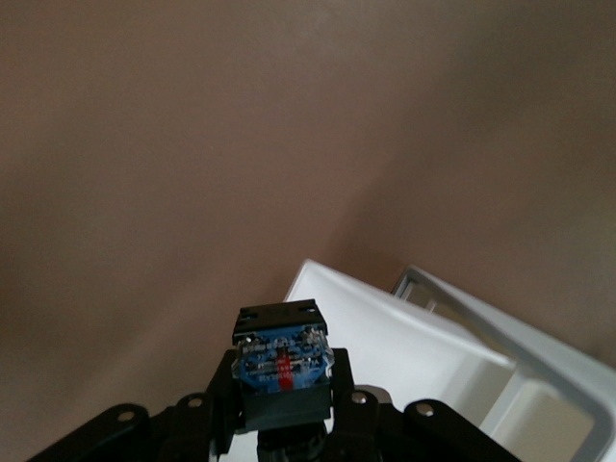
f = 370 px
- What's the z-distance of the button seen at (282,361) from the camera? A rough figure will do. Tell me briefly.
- Approximately 13 cm.
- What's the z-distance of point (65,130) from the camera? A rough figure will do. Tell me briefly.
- Approximately 38 cm.
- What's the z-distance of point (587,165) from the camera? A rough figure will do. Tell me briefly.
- Approximately 47 cm.
